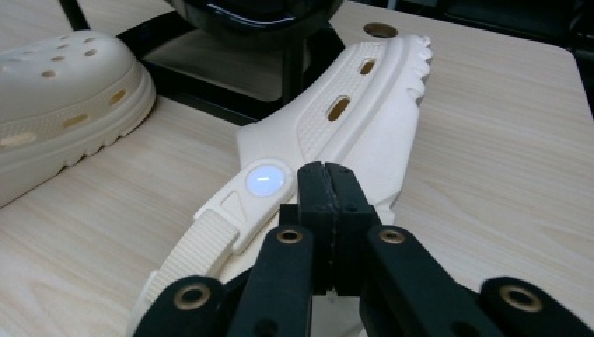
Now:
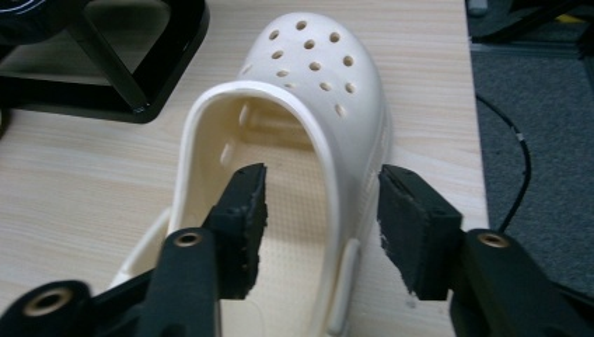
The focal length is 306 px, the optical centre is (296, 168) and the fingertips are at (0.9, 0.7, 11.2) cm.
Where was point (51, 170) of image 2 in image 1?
[194, 162]
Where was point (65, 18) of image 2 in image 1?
[287, 42]
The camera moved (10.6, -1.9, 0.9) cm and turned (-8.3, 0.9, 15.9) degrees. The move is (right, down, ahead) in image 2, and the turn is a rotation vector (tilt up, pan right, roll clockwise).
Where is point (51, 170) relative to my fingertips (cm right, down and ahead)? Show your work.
In image 1: (194, 162)
Lens distortion: small
Without the rotation = (194, 162) rotated by (8.3, -0.9, -15.9) degrees = (184, 147)
Shift in x = 184 − 51 = 133 px
Pixels from centre = 184 − 296 = -112 px
Depth = (focal length × move right − pixels from centre × move ahead) ÷ shift = (306 × 10.6 − (-112) × 0.9) ÷ 133 = (3243.6 − (-100.8)) ÷ 133 = 3344.4 ÷ 133 = 25.1 cm
Right of the camera ≈ -20.4 cm
Down from the camera ≈ 0.2 cm
From the fingertips = (right, down, depth) − fingertips = (-20.4, 0.2, 25.1) − (0.9, 0.7, 11.2) = (-21.3, -0.5, 13.9) cm
Between the fingers? no
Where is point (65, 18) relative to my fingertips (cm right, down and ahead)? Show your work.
In image 1: (287, 42)
Lens distortion: small
Without the rotation = (287, 42) rotated by (8.3, -0.9, -15.9) degrees = (238, -4)
Shift in x = 238 − 65 = 173 px
Pixels from centre = 238 − 296 = -58 px
Depth = (focal length × move right − pixels from centre × move ahead) ÷ shift = (306 × 10.6 − (-58) × 0.9) ÷ 173 = (3243.6 − (-52.2)) ÷ 173 = 3295.8 ÷ 173 = 19.1 cm
Right of the camera ≈ -14.6 cm
Down from the camera ≈ -9.4 cm
From the fingertips = (right, down, depth) − fingertips = (-14.6, -9.4, 19.1) − (0.9, 0.7, 11.2) = (-15.5, -10.1, 7.9) cm
Between the fingers? no
